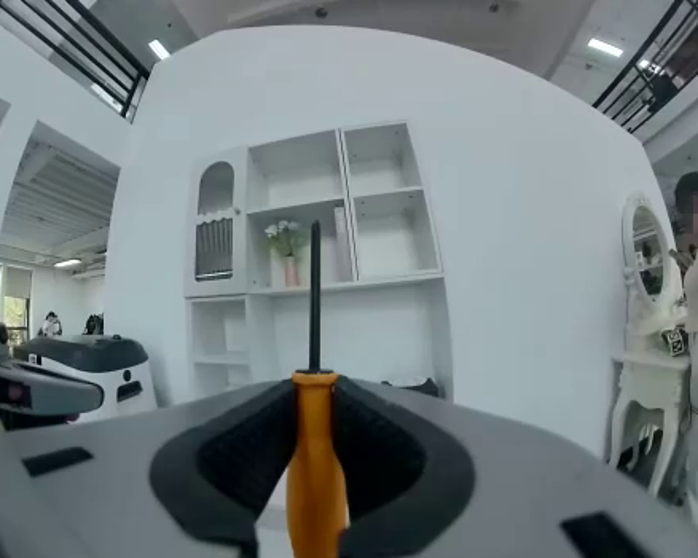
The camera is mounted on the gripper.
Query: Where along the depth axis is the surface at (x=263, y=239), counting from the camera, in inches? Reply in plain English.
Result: The range from the camera to the surface at (x=263, y=239) is 39.7 inches.
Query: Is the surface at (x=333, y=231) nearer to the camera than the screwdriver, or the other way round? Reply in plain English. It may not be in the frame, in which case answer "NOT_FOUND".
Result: Of the screwdriver and the surface at (x=333, y=231), the lower depth value goes to the screwdriver.
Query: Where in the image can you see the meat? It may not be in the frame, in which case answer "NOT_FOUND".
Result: NOT_FOUND
